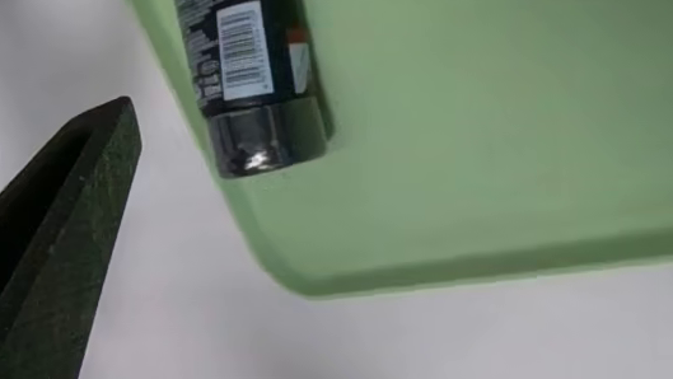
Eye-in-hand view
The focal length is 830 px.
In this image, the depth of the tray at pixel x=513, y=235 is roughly 12.7 inches.
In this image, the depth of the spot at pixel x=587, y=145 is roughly 11.2 inches.
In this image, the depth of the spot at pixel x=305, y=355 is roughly 18.0 inches.
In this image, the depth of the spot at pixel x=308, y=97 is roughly 13.4 inches.
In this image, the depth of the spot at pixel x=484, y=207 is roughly 12.9 inches.
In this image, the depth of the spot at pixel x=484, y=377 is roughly 14.7 inches.
